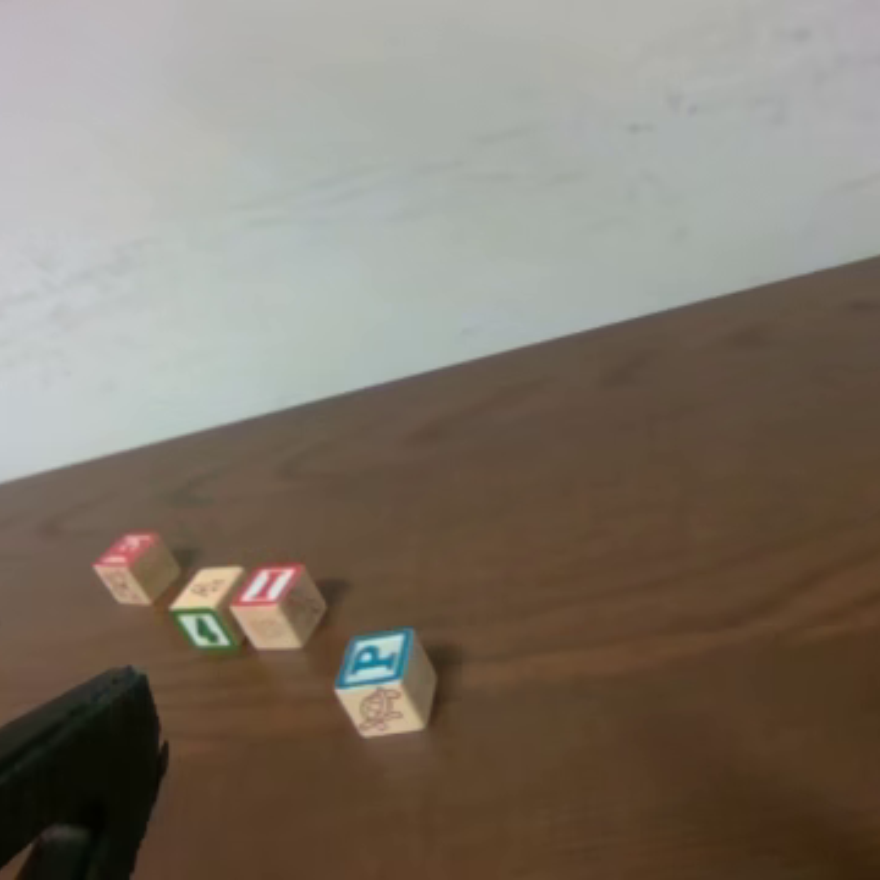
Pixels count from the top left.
fingertips to the green-faced cube at (201, 609) along approach axis:
25.1 centimetres
the green-faced cube at (201, 609) side relative to gripper (left/right):
Left
